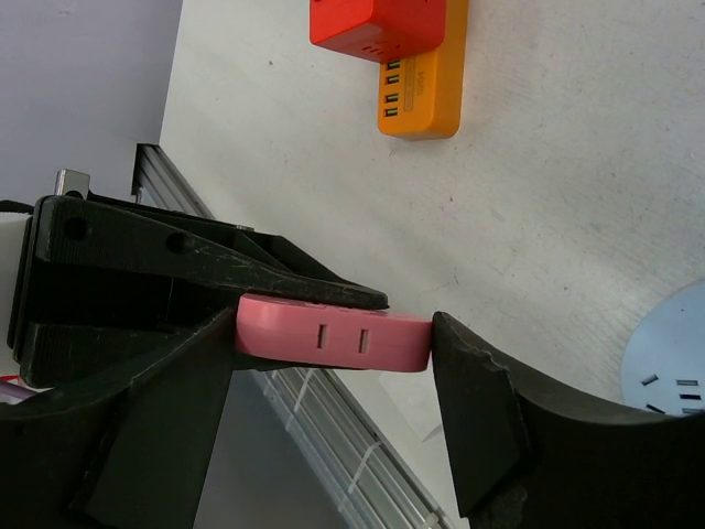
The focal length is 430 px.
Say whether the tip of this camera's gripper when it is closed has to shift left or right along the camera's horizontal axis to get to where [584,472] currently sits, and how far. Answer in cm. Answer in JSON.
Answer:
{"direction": "right", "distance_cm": 3.6}

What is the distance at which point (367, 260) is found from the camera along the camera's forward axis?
36.8 cm

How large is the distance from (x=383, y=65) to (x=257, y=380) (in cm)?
38.2

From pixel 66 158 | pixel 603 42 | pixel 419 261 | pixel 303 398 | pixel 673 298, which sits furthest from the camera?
pixel 66 158

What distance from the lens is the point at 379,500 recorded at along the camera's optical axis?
382mm

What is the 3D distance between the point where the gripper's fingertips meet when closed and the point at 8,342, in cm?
11.5

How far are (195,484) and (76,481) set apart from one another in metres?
0.052

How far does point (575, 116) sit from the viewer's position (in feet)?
0.787

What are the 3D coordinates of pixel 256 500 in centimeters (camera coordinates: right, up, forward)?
(-12.5, -29.8, 55.5)

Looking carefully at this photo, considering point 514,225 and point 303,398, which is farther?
point 303,398

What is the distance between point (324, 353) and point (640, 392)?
0.166 metres

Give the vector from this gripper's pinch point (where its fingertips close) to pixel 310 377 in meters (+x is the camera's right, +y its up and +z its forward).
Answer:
(-0.038, -0.093, 0.294)

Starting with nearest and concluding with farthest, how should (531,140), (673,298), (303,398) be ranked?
1. (673,298)
2. (531,140)
3. (303,398)

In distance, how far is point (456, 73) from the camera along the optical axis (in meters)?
0.281

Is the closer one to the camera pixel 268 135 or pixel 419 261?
pixel 419 261

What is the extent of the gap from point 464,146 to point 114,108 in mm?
602

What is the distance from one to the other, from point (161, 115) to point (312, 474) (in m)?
0.606

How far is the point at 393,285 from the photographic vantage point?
348 mm

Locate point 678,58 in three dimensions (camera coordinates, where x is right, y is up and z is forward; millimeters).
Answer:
(156, 102, 205)

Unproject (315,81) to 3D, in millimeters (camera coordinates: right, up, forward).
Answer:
(-34, 176, 398)

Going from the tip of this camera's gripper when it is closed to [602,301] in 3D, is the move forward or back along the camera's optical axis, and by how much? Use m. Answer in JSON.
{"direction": "forward", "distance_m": 0.088}

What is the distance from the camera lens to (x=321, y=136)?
39.8 centimetres

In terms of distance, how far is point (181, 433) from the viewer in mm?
102

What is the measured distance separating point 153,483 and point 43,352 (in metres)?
0.085

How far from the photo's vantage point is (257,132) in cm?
47.7

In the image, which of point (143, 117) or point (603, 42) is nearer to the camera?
point (603, 42)

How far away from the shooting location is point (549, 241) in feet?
0.842
